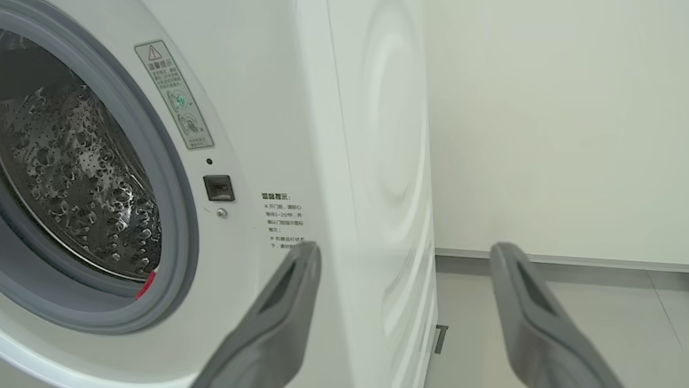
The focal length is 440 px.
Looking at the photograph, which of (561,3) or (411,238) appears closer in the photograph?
(411,238)

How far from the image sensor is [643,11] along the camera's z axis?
0.695m

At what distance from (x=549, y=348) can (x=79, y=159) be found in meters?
0.792

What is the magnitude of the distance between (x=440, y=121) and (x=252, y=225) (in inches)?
24.22

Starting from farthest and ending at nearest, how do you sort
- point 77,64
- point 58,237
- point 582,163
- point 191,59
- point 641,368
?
point 582,163
point 641,368
point 58,237
point 77,64
point 191,59

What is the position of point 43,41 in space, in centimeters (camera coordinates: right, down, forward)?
(-22.8, -11.4, 36.3)

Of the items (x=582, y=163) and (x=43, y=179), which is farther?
(x=582, y=163)

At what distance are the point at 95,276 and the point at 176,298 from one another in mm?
188

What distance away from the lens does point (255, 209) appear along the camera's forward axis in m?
0.326

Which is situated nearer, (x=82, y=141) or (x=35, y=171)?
(x=35, y=171)

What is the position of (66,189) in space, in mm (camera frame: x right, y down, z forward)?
(-401, -4, 671)

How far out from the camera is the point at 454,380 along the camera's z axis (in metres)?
0.713

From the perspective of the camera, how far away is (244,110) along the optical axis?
305 millimetres

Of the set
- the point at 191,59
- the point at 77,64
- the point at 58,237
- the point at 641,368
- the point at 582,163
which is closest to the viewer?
the point at 191,59

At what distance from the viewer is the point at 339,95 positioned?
1.096 feet

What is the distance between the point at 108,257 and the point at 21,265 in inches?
3.89

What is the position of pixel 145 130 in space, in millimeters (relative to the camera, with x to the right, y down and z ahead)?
(-151, -46, 354)

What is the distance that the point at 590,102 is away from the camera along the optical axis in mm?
769

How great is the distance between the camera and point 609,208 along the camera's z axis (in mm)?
815

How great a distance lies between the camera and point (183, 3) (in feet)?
0.980

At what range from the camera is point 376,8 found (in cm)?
42.4

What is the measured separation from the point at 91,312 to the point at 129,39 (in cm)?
28.6

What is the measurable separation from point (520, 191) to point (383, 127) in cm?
52.6
